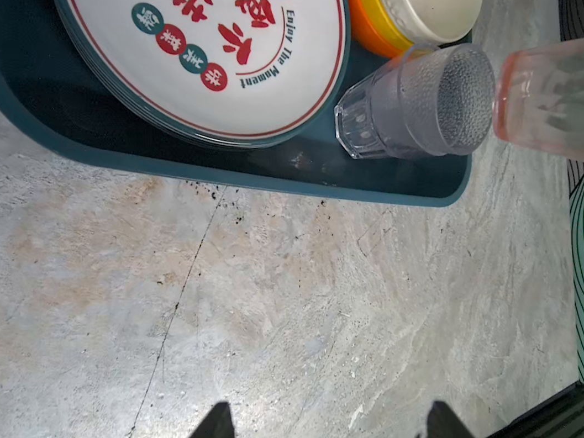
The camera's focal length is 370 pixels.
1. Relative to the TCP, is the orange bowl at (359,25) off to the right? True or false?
true
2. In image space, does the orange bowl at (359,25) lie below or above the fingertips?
above
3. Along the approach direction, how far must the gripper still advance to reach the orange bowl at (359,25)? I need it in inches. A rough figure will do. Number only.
11
